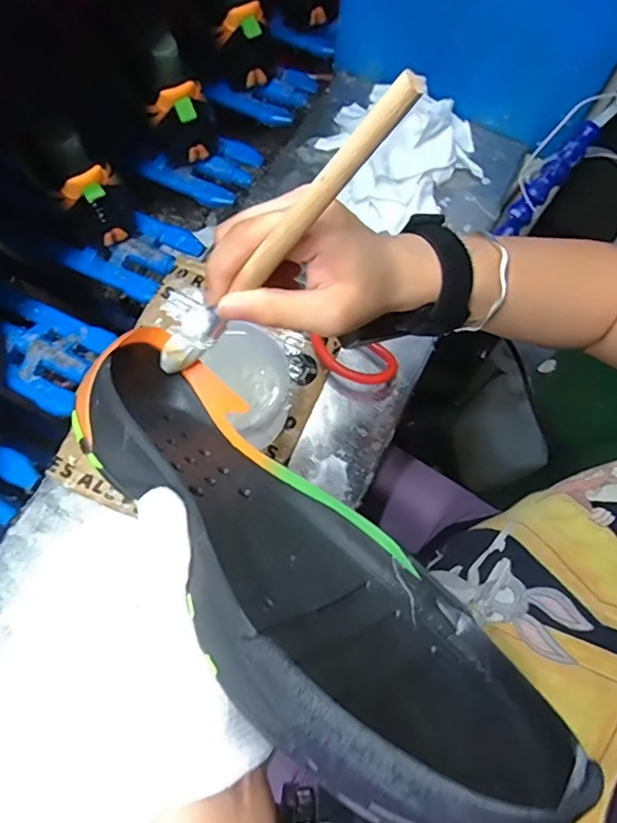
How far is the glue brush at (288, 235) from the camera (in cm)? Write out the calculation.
Edges: (423, 77), (163, 371)
True span across the view ≈ 17.7 cm
Span in pixels = √((423 − 163)² + (371 − 77)²) = 392 px
Focal length ≈ 530 px
Distance = focal length × true span / span in pixels = 530 × 17.7 / 392 = 23.9 cm
